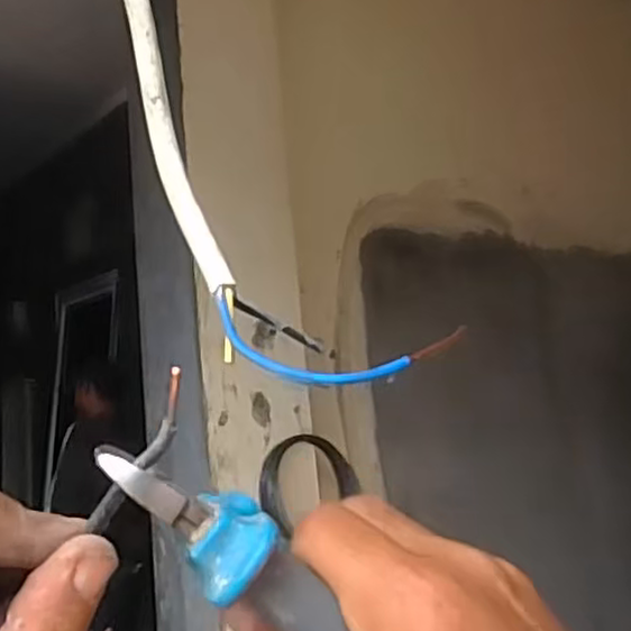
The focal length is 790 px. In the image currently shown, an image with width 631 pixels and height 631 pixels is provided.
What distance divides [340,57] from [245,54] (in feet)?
2.384

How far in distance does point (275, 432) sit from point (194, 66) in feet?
3.157

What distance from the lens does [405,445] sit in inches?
113.70

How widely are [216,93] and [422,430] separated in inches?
57.24

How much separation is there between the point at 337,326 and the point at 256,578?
7.138ft

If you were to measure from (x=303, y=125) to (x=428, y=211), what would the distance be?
19.44 inches

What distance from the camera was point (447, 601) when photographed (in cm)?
20.9

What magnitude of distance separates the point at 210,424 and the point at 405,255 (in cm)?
101.8

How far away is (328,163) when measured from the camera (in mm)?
2544

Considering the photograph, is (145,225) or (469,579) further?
(145,225)

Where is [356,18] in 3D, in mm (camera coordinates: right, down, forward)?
(132, -1030, 2776)

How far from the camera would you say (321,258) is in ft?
7.926

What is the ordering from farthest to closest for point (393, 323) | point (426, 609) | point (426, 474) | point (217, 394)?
point (426, 474) → point (393, 323) → point (217, 394) → point (426, 609)

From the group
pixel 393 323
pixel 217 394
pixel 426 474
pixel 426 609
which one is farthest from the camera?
pixel 426 474

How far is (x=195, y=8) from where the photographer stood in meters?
2.026

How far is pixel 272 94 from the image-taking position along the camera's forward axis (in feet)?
6.980

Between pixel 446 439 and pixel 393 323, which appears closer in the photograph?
pixel 393 323

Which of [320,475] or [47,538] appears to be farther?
[320,475]

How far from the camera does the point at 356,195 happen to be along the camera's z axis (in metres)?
2.552

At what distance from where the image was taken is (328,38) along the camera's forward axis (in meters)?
2.691

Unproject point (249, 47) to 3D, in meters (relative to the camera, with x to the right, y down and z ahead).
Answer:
(-0.178, -0.712, 2.079)

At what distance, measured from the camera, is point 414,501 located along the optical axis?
2.854m

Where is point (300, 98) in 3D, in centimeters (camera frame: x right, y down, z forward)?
(-5.7, -71.1, 259.2)
